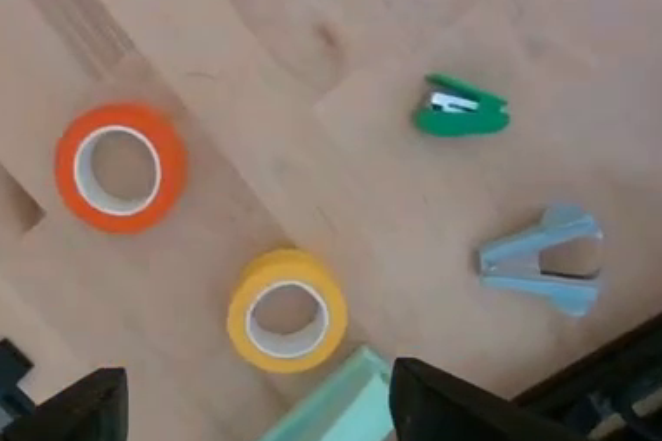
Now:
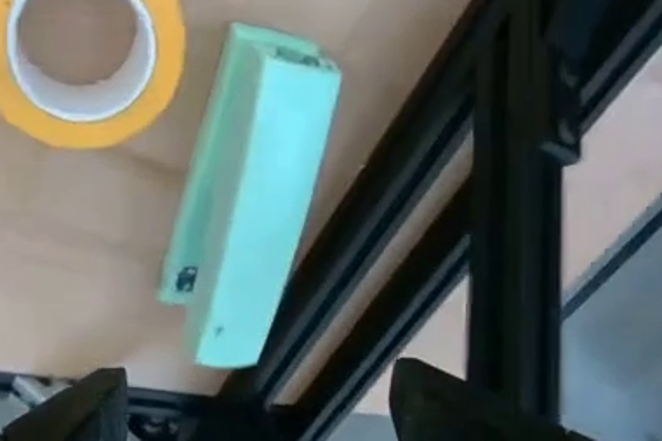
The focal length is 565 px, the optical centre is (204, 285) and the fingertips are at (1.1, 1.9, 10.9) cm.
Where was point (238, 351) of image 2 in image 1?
out of view
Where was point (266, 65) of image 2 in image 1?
[373, 378]
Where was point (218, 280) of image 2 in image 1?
out of view
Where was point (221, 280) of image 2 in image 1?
out of view
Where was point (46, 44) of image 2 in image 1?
[267, 305]
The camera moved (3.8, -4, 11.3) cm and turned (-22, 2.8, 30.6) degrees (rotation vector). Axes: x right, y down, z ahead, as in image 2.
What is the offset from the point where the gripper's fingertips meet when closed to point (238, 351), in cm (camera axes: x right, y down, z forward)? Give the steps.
Match in image 1: out of view, so can't triangulate
Depth: about 21.4 cm
Right of the camera = (x - centre x) * depth / focal length = (238 - 204) * 21.4 / 565 = 1.3 cm
Down from the camera = (y - centre y) * depth / focal length = (351 - 285) * 21.4 / 565 = 2.5 cm
Offset = (right, down, depth) - fingertips = (1.3, 2.5, 21.4) - (1.1, 1.9, 10.9) = (0.2, 0.6, 10.5) cm
Would closing now pinch that exact spot? no
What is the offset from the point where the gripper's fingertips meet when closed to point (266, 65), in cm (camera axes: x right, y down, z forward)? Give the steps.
Match in image 1: (373, 378)
Lens distortion: small
Without the rotation = (373, 378) rotated by (22, -2.8, -30.6) degrees = (316, 73)
Shift in x = 316 - 266 = 50 px
Pixels from centre = 316 - 204 = 112 px
Depth = (focal length * move right - pixels from centre * move ahead) / shift = (565 * 3.8 - 112 * 11.3) / 50 = (2147 - 1265.6) / 50 = 881.4 / 50 = 17.6 cm
Right of the camera = (x - centre x) * depth / focal length = (266 - 204) * 17.6 / 565 = 1.9 cm
Down from the camera = (y - centre y) * depth / focal length = (65 - 285) * 17.6 / 565 = -6.9 cm
Offset = (right, down, depth) - fingertips = (1.9, -6.9, 17.6) - (1.1, 1.9, 10.9) = (0.8, -8.8, 6.7) cm
Would closing now pinch that exact spot? no
